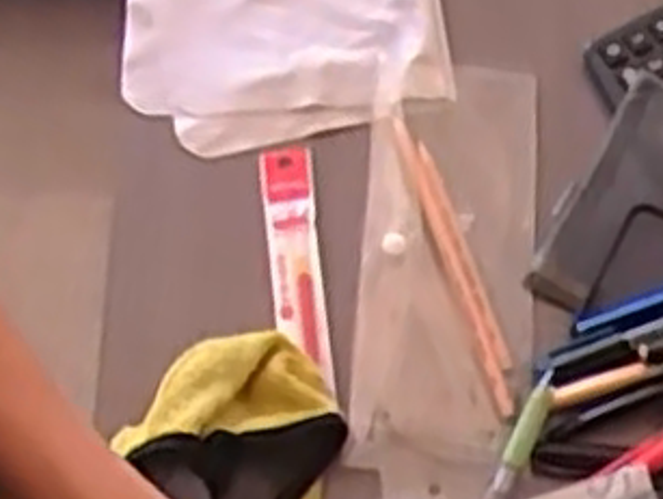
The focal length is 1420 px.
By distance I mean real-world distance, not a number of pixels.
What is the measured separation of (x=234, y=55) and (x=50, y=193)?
91.5 cm

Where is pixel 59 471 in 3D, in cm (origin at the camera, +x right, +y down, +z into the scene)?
(-9.3, 7.7, 49.9)

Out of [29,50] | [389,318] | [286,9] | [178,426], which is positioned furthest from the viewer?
[29,50]

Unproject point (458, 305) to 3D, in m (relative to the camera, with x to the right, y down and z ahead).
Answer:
(0.062, 0.027, 0.682)

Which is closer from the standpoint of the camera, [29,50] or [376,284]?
[376,284]

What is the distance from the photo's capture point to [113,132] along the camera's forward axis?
1.612 m

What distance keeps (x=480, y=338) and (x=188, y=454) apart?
0.154 m

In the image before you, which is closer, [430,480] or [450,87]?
[430,480]

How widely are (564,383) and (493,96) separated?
0.172 metres

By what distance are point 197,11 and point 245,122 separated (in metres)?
0.073

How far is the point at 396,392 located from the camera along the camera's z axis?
0.663m

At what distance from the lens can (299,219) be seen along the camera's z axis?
2.336 feet

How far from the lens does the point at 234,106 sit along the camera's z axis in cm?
74.2

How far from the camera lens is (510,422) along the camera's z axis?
0.662 metres

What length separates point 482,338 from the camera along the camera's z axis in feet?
2.213

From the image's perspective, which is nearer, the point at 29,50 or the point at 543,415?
the point at 543,415

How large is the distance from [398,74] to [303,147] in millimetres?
63

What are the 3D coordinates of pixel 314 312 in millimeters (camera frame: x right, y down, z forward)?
(-8, 30, 686)

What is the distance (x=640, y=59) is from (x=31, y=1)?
0.992 meters

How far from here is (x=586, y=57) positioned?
741 mm

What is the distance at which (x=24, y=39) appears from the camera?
5.239 ft

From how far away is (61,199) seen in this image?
163.0cm

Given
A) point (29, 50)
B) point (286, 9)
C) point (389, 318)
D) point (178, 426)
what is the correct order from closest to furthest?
point (178, 426)
point (389, 318)
point (286, 9)
point (29, 50)
